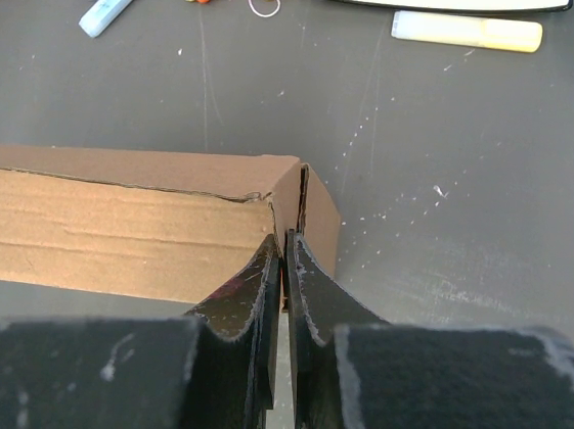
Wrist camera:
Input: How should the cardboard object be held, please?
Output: Gently, to avoid crushing it.
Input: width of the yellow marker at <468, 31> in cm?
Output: Approx. 2.3 cm.
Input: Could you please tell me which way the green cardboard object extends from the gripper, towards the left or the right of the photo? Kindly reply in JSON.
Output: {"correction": "The cardboard object is brown, not green.", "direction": "left"}
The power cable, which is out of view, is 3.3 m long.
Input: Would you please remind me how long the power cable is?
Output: It is 3.3 m long.
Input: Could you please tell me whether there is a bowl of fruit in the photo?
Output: No, there is no bowl of fruit in the photo.
